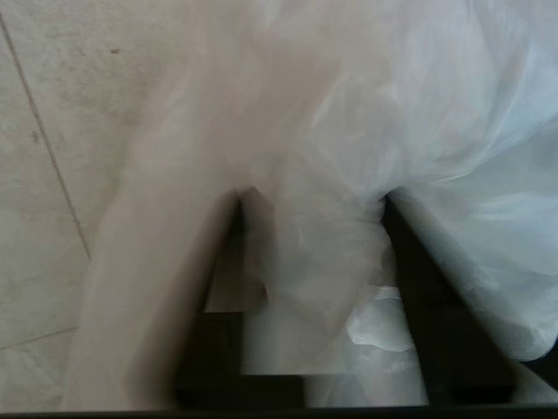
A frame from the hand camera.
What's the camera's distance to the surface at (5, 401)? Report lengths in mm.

391

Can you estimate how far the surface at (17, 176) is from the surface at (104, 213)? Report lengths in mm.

77

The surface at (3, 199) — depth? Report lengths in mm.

332

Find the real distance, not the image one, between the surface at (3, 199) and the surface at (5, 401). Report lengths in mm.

221

